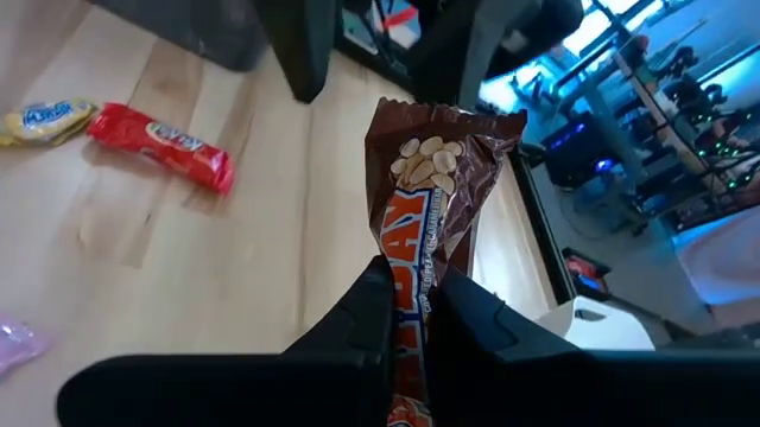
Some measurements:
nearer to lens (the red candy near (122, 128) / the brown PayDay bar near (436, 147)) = brown PayDay bar
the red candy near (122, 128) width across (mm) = 23
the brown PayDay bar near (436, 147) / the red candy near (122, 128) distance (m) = 0.223
